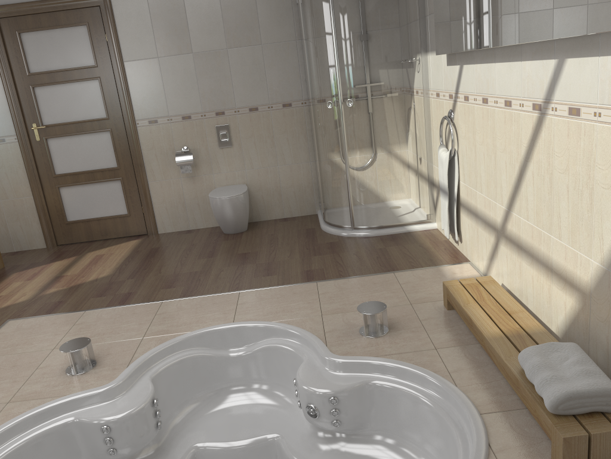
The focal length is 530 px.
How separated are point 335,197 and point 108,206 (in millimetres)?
2207

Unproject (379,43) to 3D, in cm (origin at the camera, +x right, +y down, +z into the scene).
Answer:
(53, -134, 381)

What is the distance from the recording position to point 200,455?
2.62 meters

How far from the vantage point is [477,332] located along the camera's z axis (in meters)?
2.34

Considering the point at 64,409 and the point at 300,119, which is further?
the point at 300,119

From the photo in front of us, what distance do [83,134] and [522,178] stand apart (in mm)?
3856

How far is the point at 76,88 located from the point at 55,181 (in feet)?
2.86

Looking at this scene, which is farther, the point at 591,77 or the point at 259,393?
the point at 259,393

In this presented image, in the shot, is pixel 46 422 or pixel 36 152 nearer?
pixel 46 422

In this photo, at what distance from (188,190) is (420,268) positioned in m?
2.46

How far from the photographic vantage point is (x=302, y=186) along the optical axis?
16.3 feet

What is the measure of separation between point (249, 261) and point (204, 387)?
4.09ft

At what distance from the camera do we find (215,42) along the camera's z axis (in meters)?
4.59

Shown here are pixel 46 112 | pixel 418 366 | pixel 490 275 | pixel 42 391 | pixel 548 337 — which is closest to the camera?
pixel 548 337

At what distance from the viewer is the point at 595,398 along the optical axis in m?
1.67

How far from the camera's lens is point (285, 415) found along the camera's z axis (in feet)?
9.03

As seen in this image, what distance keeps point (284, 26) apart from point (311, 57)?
70 cm

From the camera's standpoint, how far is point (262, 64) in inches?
183

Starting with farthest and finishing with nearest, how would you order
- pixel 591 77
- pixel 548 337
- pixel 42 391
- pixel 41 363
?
1. pixel 41 363
2. pixel 42 391
3. pixel 548 337
4. pixel 591 77

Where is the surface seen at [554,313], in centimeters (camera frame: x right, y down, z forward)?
(110, 37, 233)

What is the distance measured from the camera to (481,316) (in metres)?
2.41

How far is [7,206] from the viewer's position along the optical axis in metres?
4.91

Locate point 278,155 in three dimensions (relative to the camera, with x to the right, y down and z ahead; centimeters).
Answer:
(-25, -68, 488)
